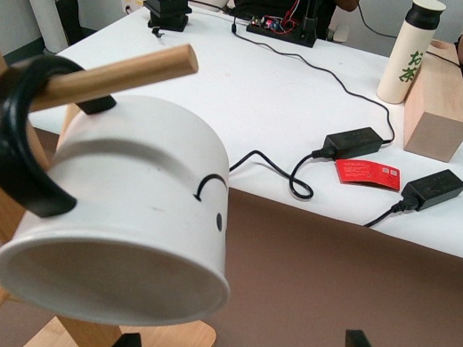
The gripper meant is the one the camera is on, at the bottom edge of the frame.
pointing at the black handle seen at 6,154: required horizontal and vertical move
I need it in centimeters. Just the number. Use signs: + is right and up. [-7.2, 8.4]
Please say if the white mug seen at 134,258 is on the left or right of the tool. left
How far does the hand have to reach forward to get level with the white mug seen at 134,258? I need it in centimeters. Just the number. 1.3
